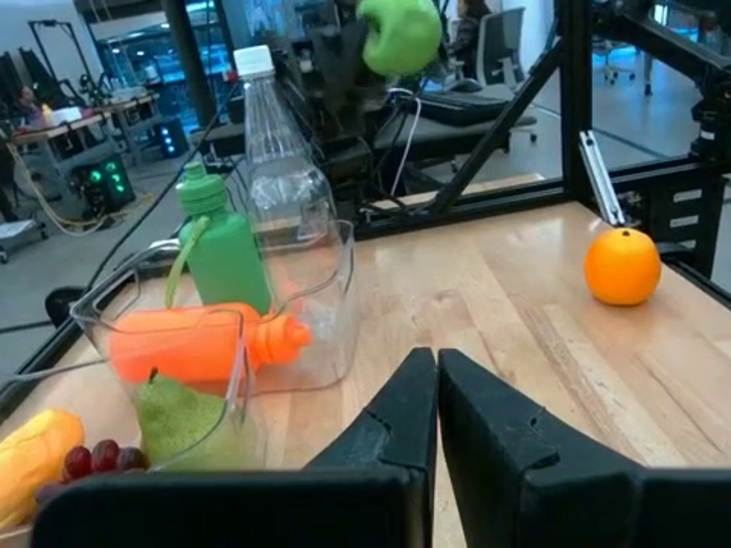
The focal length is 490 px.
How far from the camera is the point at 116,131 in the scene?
5151 mm

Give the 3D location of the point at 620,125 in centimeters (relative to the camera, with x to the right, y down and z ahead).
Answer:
(201.8, -117.3, 379.0)

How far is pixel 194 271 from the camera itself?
0.507 metres

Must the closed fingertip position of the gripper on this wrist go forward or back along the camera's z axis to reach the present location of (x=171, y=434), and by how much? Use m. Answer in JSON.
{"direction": "forward", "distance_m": 0.234}

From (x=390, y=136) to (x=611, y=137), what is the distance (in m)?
3.102

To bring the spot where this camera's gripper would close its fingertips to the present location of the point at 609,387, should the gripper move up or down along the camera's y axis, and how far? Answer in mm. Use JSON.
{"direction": "down", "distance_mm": 72}

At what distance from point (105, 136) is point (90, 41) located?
3.244ft

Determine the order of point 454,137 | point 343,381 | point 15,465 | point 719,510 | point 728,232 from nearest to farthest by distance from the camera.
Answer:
point 719,510 < point 15,465 < point 343,381 < point 454,137 < point 728,232

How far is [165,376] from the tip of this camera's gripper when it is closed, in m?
0.296

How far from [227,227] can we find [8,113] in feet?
15.267

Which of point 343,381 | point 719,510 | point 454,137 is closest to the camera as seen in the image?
point 719,510

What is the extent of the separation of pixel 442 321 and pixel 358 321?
91 millimetres

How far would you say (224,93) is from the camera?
1176mm

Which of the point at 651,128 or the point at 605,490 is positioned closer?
the point at 605,490

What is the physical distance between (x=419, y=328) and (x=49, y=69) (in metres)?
5.306

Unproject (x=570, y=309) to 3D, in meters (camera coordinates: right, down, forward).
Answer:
(0.210, 0.037, 0.494)

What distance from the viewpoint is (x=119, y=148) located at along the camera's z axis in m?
5.022

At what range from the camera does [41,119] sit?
4205mm

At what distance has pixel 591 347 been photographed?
17.18 inches

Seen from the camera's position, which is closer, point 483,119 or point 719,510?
point 719,510

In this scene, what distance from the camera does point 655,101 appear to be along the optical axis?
13.970ft

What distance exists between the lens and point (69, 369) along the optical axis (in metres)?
0.582

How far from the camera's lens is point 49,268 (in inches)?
139.00

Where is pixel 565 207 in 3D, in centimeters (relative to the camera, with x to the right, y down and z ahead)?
(30.5, -10.1, 73.6)

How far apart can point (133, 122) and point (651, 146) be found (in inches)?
189.72

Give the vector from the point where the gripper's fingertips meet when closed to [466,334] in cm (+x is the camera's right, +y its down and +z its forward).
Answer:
(8.7, 4.1, 38.5)
